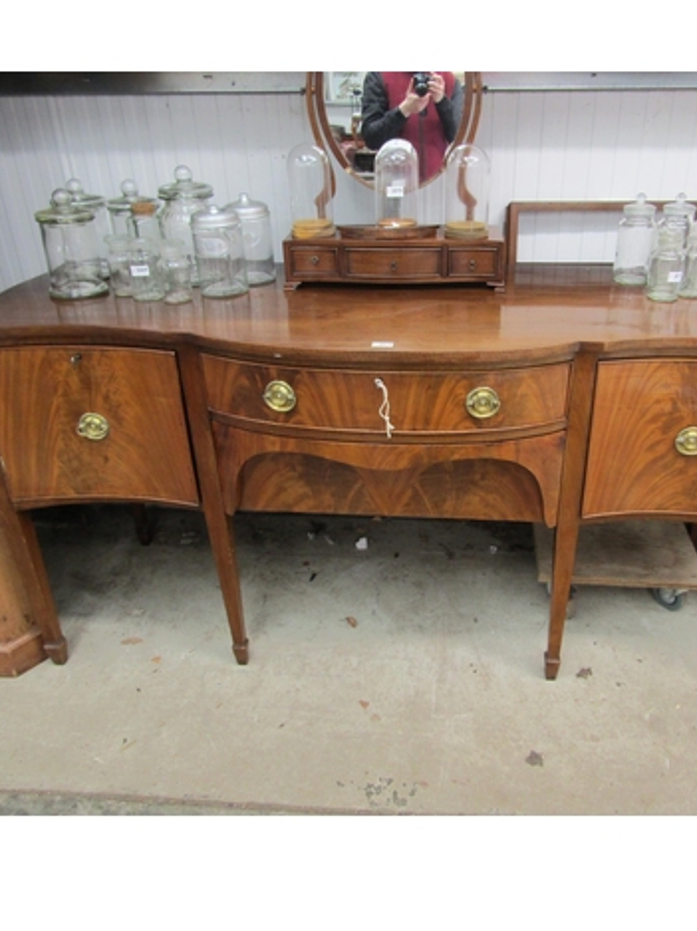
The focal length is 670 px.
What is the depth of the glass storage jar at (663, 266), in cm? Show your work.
Edges: (671, 223), (662, 302)
Physical size ≈ 17.0 cm
Apparent size = √((671 - 662)² + (302 - 223)²) = 80 px
Distance from the camera = focal length · physical size / apparent size = 670 · 17.0 / 80 = 142.4 cm
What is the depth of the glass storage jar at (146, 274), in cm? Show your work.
Edges: (142, 239), (148, 301)
Physical size ≈ 13.6 cm
Apparent size = √((148 - 142)² + (301 - 239)²) = 62 px
Distance from the camera = focal length · physical size / apparent size = 670 · 13.6 / 62 = 147.0 cm
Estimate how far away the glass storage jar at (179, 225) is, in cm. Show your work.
Edges: (208, 185), (192, 284)
Physical size ≈ 24.2 cm
Apparent size = √((208 - 192)² + (284 - 185)²) = 100 px
Distance from the camera = focal length · physical size / apparent size = 670 · 24.2 / 100 = 162.1 cm
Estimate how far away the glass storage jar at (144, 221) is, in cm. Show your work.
Edges: (144, 197), (150, 242)
Physical size ≈ 10.9 cm
Apparent size = √((150 - 144)² + (242 - 197)²) = 45 px
Distance from the camera = focal length · physical size / apparent size = 670 · 10.9 / 45 = 162.3 cm
